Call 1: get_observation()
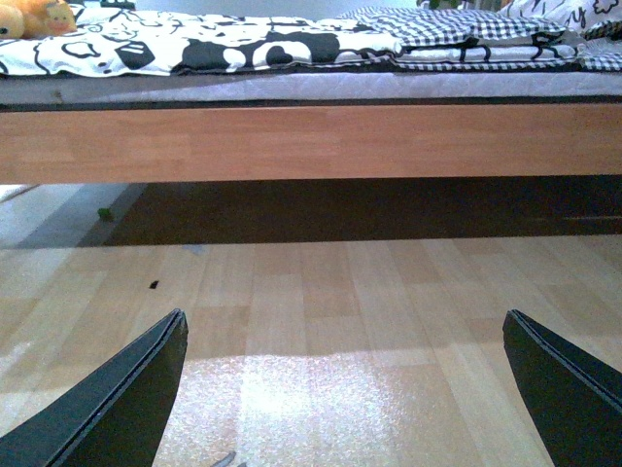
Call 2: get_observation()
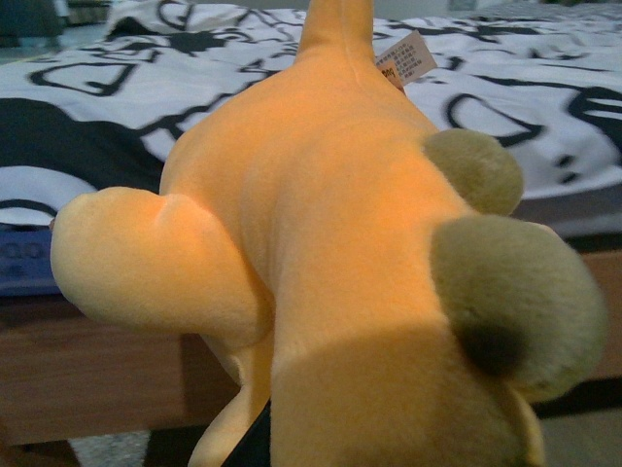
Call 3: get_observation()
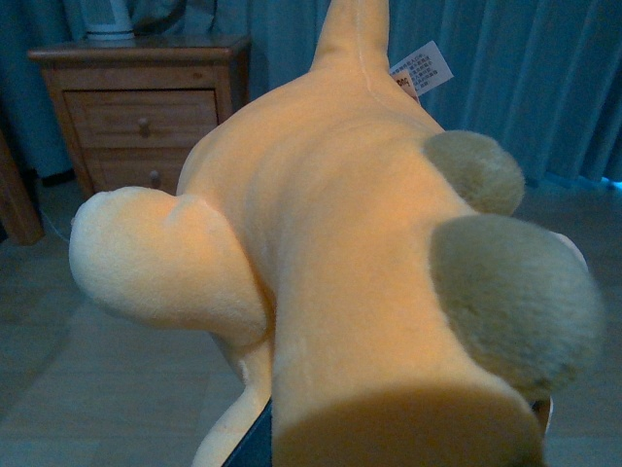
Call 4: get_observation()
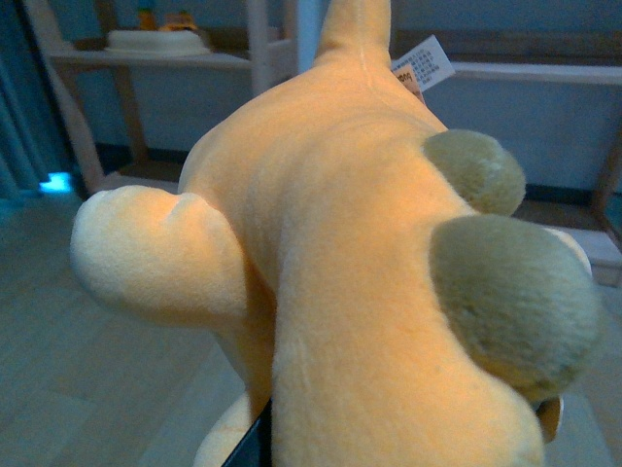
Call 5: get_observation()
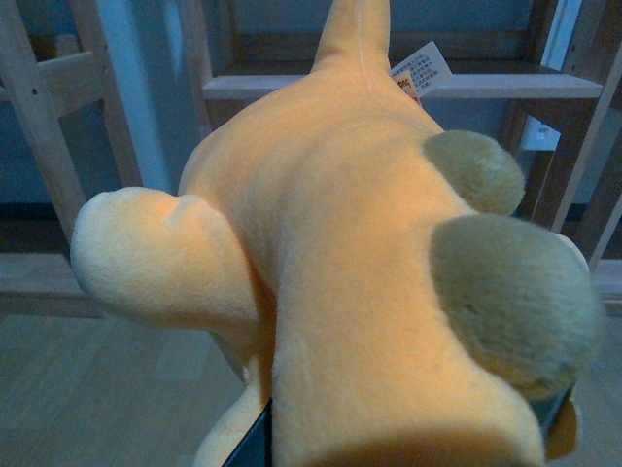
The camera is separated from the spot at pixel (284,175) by 4 inches.
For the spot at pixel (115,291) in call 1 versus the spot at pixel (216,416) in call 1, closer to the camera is the spot at pixel (216,416) in call 1.
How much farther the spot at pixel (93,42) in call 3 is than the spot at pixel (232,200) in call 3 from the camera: 34 inches.
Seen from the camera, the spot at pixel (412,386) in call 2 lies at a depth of 2 inches.
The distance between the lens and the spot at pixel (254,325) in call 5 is 5 inches.
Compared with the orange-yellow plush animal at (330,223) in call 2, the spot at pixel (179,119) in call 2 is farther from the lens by 7 inches.
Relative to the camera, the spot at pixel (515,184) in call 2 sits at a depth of 3 inches.
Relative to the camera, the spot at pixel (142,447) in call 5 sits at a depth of 25 inches.
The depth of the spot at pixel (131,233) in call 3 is 4 inches.
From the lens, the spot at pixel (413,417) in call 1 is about 26 inches away.
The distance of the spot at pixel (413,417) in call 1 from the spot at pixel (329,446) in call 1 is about 6 inches.
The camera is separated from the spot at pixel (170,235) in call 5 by 4 inches.
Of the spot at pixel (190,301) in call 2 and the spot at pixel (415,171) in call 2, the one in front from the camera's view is the spot at pixel (415,171) in call 2.
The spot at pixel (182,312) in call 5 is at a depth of 4 inches.
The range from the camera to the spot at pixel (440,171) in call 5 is 3 inches.
